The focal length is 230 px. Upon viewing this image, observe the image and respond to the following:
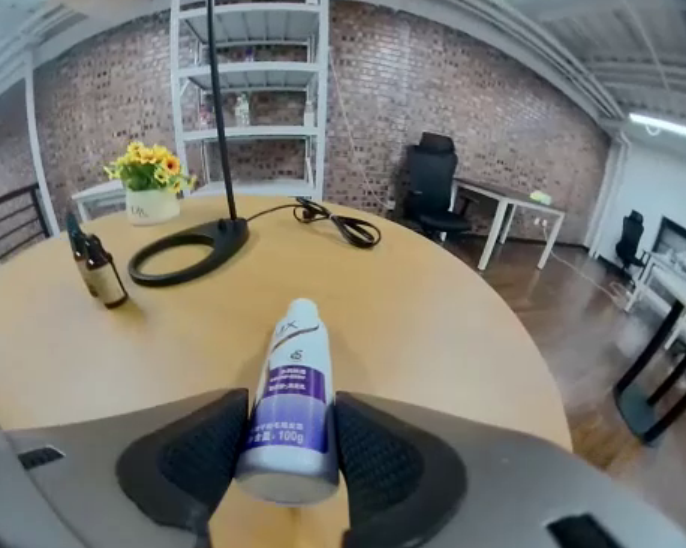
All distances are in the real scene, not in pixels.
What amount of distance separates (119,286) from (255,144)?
2152 mm

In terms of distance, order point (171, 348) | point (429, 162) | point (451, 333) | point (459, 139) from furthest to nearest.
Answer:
1. point (459, 139)
2. point (429, 162)
3. point (451, 333)
4. point (171, 348)

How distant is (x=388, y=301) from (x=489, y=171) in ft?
10.402

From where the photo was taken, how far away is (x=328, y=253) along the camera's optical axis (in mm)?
332

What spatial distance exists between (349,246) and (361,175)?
2116 mm

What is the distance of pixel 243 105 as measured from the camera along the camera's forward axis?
1.264m

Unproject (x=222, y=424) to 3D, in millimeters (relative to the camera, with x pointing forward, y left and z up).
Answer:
(68, 43, -58)

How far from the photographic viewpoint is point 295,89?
5.402 ft

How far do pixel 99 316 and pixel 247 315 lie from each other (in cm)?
17.2

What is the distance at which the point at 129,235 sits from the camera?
0.333 m

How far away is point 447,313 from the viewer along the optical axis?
9.40 inches

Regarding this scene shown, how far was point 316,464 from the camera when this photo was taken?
0.070 meters

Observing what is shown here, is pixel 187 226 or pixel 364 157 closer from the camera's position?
pixel 187 226

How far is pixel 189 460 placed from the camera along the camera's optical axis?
0.155 feet

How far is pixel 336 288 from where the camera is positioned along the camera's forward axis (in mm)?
256

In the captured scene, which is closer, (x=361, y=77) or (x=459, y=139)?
(x=361, y=77)

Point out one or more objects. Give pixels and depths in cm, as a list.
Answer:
- purple label (291, 390): 9.4 cm

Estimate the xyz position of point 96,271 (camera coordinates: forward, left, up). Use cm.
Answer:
(14.2, 24.1, 0.4)
